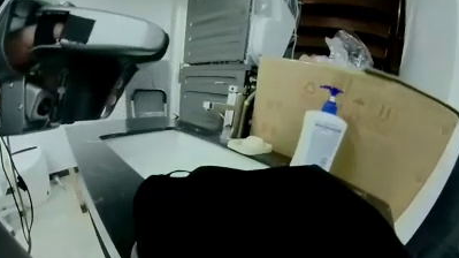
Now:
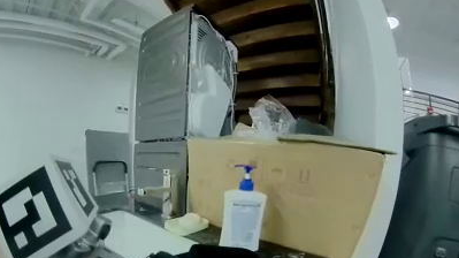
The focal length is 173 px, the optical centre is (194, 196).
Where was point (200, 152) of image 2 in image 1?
[272, 71]
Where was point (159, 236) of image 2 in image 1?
[222, 154]
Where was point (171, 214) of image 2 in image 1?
[232, 135]
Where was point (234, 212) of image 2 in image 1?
[314, 133]
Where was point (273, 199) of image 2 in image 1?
[350, 130]
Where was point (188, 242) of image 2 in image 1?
[254, 162]
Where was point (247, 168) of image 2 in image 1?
[334, 91]
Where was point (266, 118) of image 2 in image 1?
[344, 50]
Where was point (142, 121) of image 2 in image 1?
[192, 42]
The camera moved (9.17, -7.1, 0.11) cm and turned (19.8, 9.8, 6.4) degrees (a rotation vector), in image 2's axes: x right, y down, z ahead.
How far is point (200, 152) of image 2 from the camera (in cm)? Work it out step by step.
In image 1: (272, 71)
Lens distortion: too large to triangulate
Depth ~ 51.8 cm
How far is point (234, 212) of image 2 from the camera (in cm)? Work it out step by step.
In image 1: (314, 133)
Lens distortion: too large to triangulate
Depth ~ 36.4 cm
